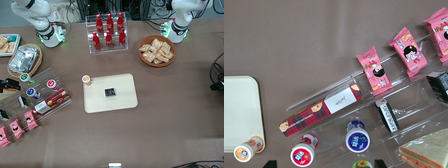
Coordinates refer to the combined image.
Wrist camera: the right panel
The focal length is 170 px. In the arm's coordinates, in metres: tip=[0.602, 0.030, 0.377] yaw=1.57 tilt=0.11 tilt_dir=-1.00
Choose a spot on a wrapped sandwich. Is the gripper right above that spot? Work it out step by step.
Wrapped sandwich: at (435, 150)
Going straight down, the gripper lands at: (344, 104)
Gap right in the picture: about 0.181 m
Gap up in the picture: about -0.072 m
Picture right, in the arm's axes = (cos(yaw), sin(yaw)) = (cos(1.57), sin(1.57)) = (0.001, 1.000)
Picture up, in the arm's axes = (-sin(yaw), cos(yaw)) = (-1.000, 0.001)
Move = gap right * picture right + gap up * picture up = 0.181 * (0.001, 1.000) + (-0.072) * (-1.000, 0.001) = (0.072, 0.181) m
Goal = tip + move = (0.602, 0.030) + (0.072, 0.181) = (0.674, 0.211) m
Length of the move = sqrt(0.072^2 + 0.181^2) = 0.195 m
Lined up (within 0.02 m)? 0.195 >= 0.02, so no
